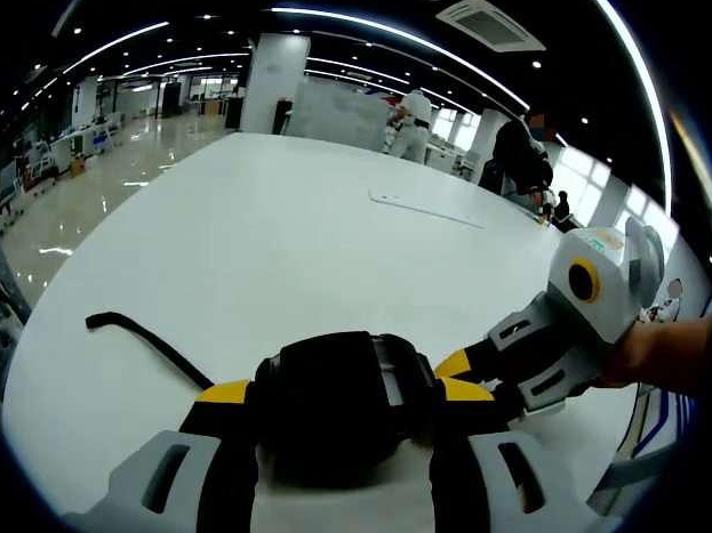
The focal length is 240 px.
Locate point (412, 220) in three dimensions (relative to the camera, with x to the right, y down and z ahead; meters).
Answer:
(0.103, -0.084, 0.432)

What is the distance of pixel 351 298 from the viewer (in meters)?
0.23

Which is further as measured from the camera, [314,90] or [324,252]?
[314,90]

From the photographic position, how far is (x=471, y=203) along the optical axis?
0.72 m

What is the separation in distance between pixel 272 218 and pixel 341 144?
2.666 feet

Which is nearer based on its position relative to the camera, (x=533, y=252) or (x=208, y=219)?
(x=208, y=219)

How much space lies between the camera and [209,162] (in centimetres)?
45.0

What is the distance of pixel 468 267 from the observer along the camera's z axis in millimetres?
350

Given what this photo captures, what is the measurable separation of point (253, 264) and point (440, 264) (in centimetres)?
24.7

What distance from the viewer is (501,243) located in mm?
497

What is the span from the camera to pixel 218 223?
271mm

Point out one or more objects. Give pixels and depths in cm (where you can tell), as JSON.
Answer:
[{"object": "tape measure", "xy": [337, 394], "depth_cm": 7.7}, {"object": "thin black cord", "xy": [148, 338]}]

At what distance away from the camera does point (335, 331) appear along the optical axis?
0.639ft

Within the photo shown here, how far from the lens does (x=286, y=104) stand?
10.930ft

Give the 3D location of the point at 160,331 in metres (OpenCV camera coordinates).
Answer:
(-0.154, 0.050, 0.139)

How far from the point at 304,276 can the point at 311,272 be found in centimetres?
1.1

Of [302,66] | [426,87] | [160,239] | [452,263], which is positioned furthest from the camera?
[426,87]

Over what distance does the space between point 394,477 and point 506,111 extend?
21.184 ft
